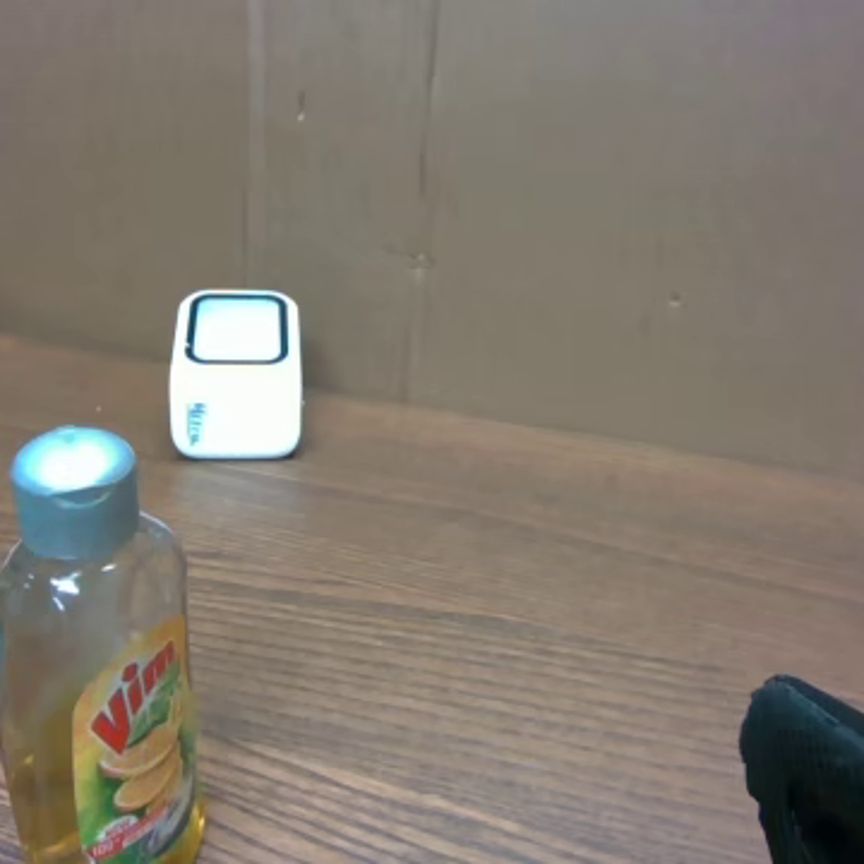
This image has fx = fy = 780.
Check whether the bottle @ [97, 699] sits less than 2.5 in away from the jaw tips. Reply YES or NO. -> NO
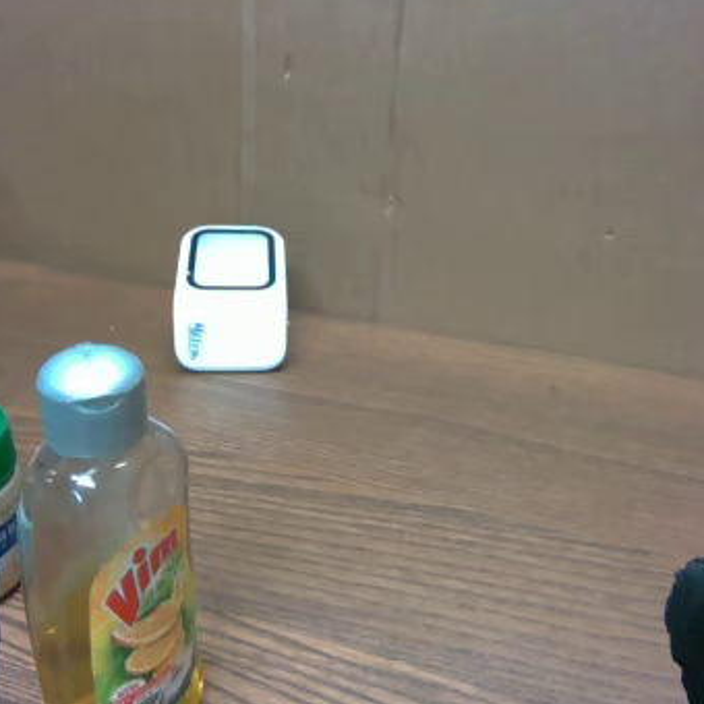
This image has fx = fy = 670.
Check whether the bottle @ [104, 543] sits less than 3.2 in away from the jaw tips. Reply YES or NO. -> NO
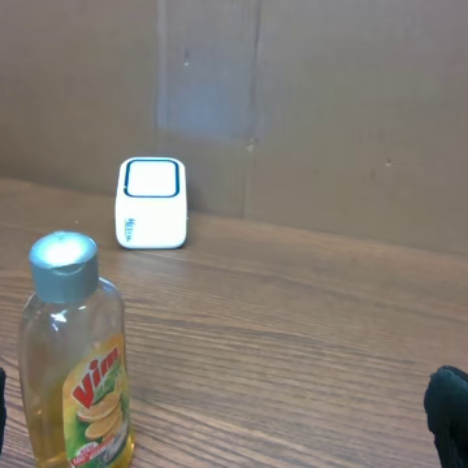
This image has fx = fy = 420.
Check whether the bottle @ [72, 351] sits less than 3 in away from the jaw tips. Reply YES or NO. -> NO
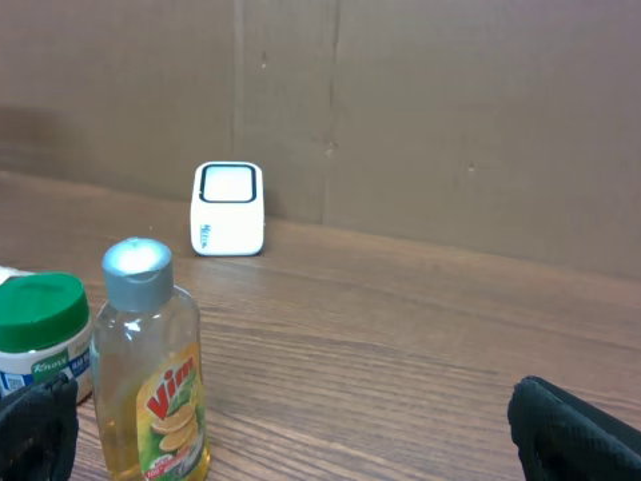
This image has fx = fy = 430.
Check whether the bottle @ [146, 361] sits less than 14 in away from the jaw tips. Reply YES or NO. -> YES
